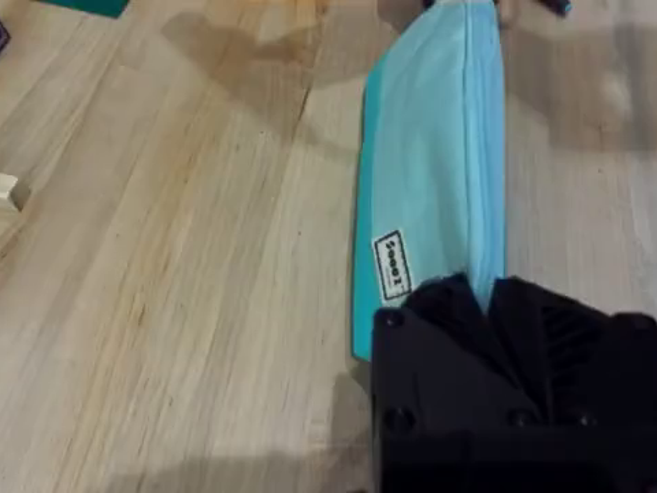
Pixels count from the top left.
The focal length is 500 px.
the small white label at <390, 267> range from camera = 24.5cm
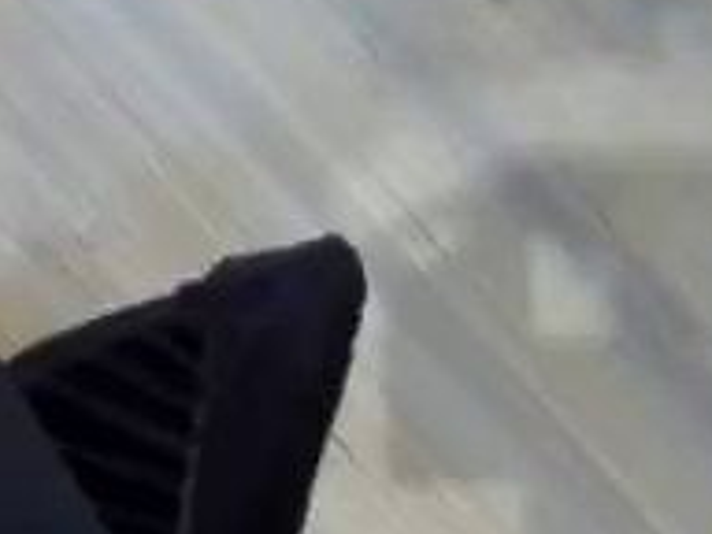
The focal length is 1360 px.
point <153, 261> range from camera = 42.7cm
